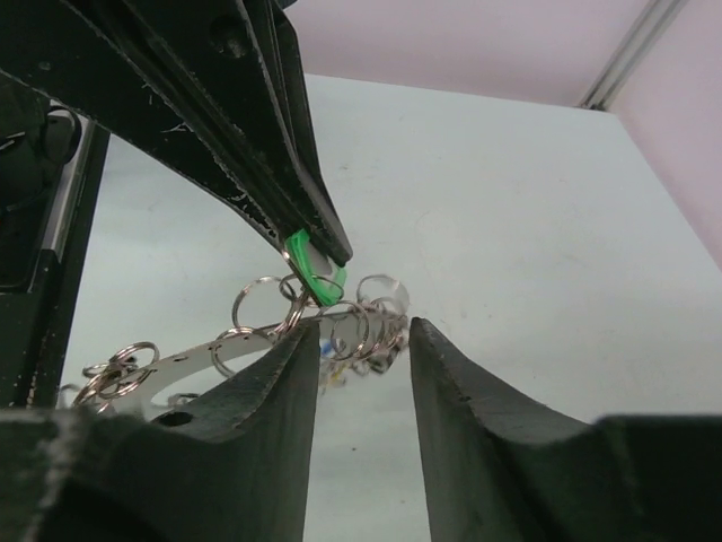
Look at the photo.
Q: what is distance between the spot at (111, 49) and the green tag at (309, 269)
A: 6.7 cm
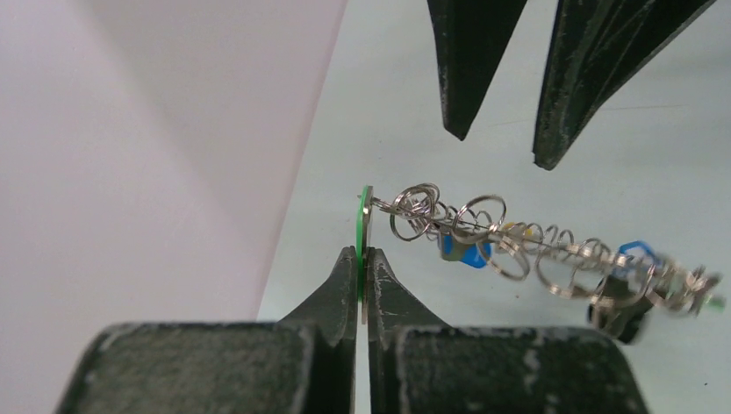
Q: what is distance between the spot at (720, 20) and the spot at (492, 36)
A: 32.5 cm
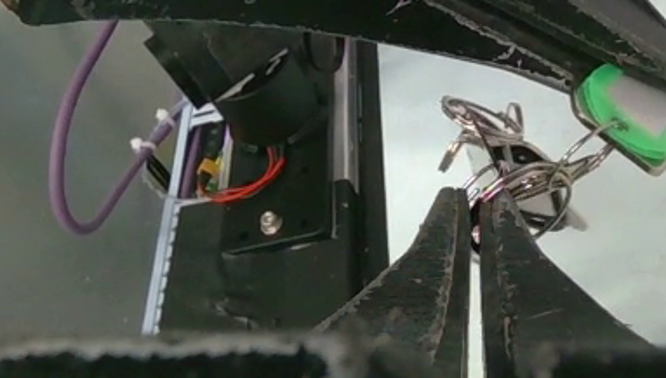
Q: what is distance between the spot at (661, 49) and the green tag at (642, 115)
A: 1.5 cm
